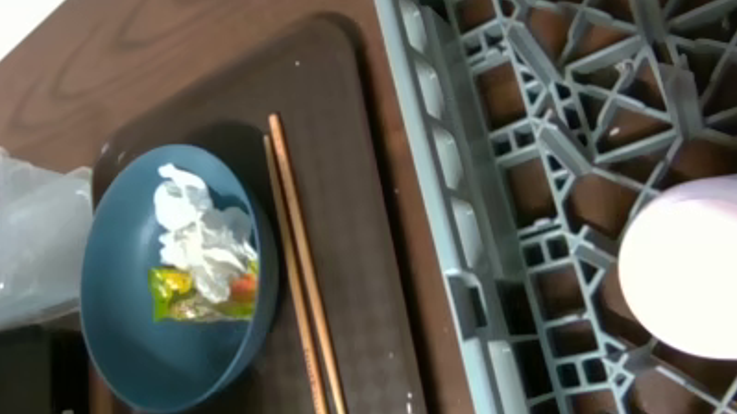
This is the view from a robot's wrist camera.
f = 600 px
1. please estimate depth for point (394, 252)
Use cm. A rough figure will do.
39 cm.
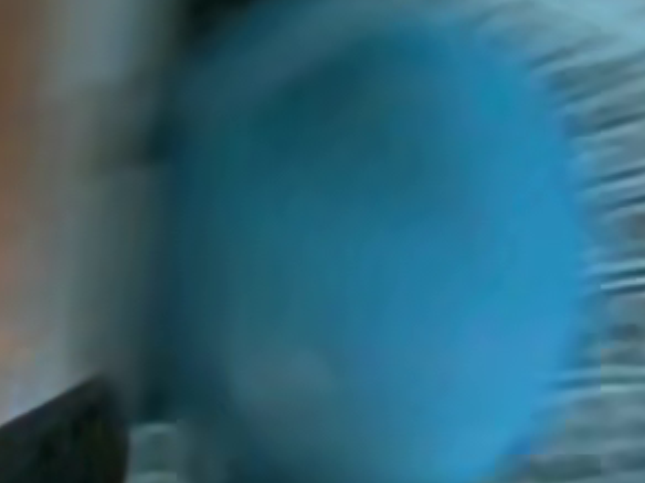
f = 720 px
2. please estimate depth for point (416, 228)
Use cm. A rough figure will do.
24 cm.
